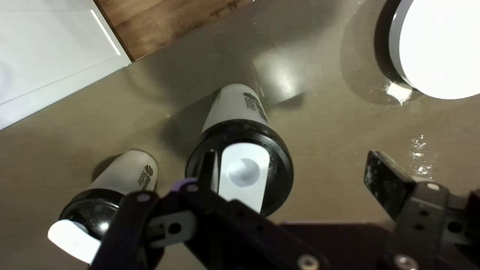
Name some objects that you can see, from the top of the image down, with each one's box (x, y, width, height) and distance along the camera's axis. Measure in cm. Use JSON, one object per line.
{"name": "white cabinet door", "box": [0, 0, 131, 129], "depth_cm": 74.5}
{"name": "round white container", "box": [389, 0, 91, 99], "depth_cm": 32.2}

